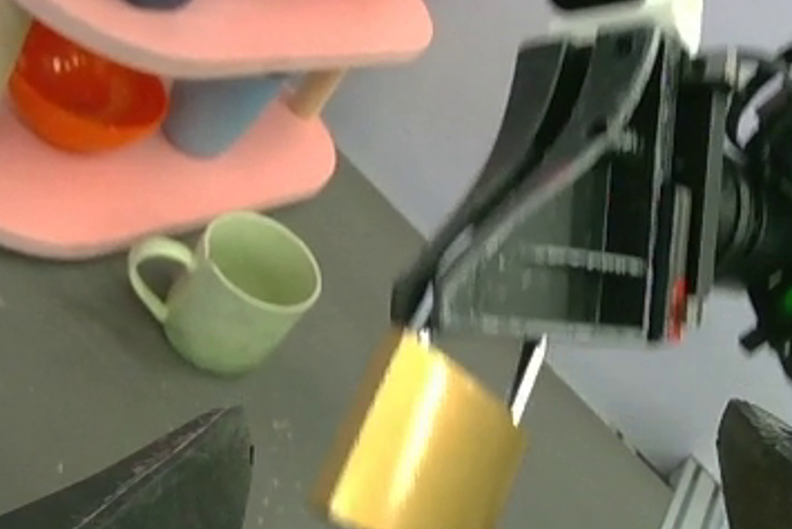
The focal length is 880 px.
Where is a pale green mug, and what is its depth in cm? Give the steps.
Location: (228, 333)
Endpoints: (165, 337), (278, 223)
Size in the image = √((278 − 165)² + (337 − 223)²) = 161 px
Physical size ≈ 11.4 cm
Depth = focal length × physical size ÷ size in the image = 880 × 11.4 ÷ 161 = 62.3 cm
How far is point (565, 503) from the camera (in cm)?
79.2
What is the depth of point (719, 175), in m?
0.285
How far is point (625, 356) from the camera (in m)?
0.947
